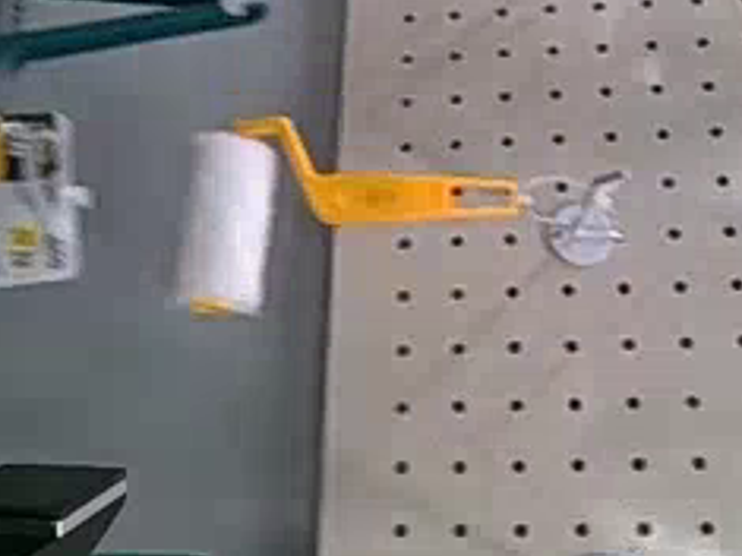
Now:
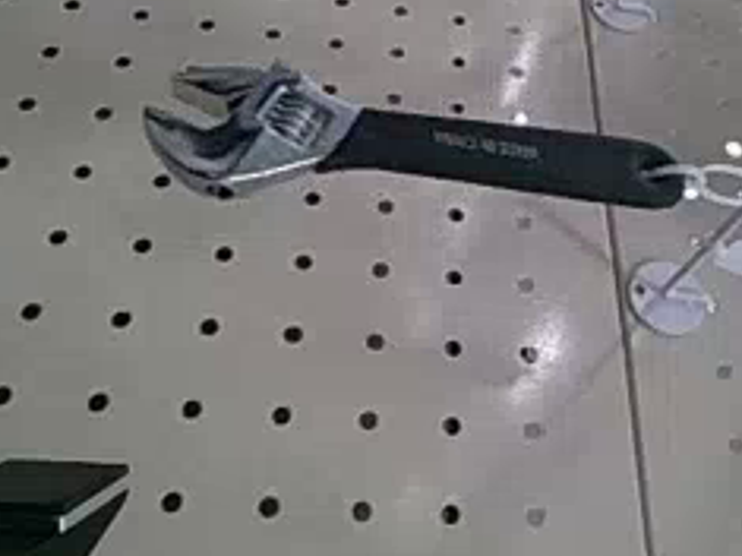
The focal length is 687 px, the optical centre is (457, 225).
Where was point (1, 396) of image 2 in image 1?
[684, 341]
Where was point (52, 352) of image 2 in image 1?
[703, 311]
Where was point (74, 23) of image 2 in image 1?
[611, 63]
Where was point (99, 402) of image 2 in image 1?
[741, 339]
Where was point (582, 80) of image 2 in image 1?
out of view
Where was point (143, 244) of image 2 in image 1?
[728, 229]
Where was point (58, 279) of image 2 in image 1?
[686, 262]
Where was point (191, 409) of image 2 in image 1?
out of view
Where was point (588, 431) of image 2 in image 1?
out of view
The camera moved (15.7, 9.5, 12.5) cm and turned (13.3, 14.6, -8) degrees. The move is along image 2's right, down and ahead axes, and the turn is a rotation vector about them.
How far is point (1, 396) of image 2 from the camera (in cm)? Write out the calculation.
Same point in image 1: (684, 341)
Lens distortion: small
With the camera's turn undone = (684, 341) rotated by (-13.3, -14.6, 8) degrees = (481, 525)
Parallax in x = 481 - 1 = 480 px
Pixels from centre = 481 - 457 = 24 px
Depth = (focal length * move right - pixels from centre * move ahead) / parallax = (687 * 15.7 - 24 * 12.5) / 480 = (10785.9 - 300) / 480 = 10485.9 / 480 = 21.8 cm
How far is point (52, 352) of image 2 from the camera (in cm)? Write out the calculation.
Same point in image 1: (703, 311)
Lens distortion: small
With the camera's turn undone = (703, 311) rotated by (-13.3, -14.6, 8) degrees = (502, 494)
Parallax in x = 502 - 52 = 450 px
Pixels from centre = 502 - 457 = 45 px
Depth = (focal length * move right - pixels from centre * move ahead) / parallax = (687 * 15.7 - 45 * 12.5) / 450 = (10785.9 - 562.5) / 450 = 10223.4 / 450 = 22.7 cm
